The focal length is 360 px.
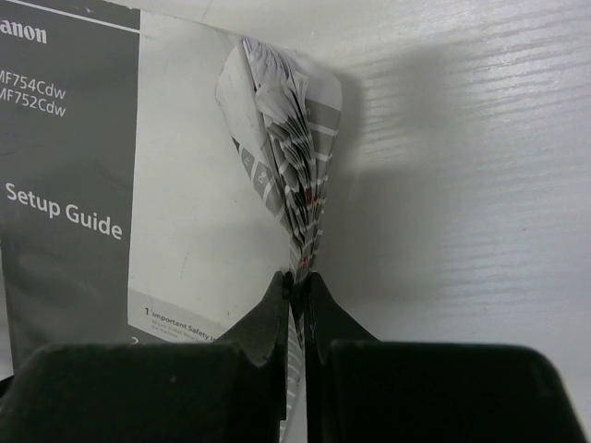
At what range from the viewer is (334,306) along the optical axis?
0.106 meters

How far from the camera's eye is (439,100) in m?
0.115

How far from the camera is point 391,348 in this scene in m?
0.036

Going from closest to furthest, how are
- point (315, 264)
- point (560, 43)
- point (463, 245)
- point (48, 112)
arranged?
point (560, 43)
point (463, 245)
point (315, 264)
point (48, 112)

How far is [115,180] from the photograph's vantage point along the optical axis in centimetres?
17.3

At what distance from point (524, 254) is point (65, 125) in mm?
200

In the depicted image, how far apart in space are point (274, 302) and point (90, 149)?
123 mm

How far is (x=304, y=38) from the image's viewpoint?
0.126 m

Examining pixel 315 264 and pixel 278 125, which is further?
pixel 315 264

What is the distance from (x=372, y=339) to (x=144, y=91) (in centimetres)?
13.4

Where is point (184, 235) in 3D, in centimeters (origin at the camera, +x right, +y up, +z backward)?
(-5.0, -0.5, -17.1)

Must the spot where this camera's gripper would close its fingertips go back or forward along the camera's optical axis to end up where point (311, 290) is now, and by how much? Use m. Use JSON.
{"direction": "back", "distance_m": 0.028}

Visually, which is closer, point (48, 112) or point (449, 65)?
point (449, 65)

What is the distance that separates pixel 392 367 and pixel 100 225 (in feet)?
0.609

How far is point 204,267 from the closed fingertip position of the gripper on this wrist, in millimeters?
46

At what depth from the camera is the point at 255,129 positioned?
0.379 feet

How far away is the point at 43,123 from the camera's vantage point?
17.6 centimetres

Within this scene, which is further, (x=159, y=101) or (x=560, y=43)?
(x=159, y=101)

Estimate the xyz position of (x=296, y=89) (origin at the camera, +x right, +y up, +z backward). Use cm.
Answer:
(0.1, 4.1, -11.1)

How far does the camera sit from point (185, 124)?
0.152m

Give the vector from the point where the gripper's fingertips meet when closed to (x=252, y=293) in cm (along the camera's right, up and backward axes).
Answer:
(-1.6, -0.8, -2.0)

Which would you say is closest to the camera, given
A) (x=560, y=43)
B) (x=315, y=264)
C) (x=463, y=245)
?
(x=560, y=43)

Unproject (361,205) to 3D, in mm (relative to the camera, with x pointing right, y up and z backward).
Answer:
(26, 7, -136)

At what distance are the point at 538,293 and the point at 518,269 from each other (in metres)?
0.012

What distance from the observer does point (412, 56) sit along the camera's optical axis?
4.45 inches

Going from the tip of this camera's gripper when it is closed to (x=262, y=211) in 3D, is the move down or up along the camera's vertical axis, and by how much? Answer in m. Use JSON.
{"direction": "up", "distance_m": 0.028}

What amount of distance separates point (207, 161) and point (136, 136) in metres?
0.036
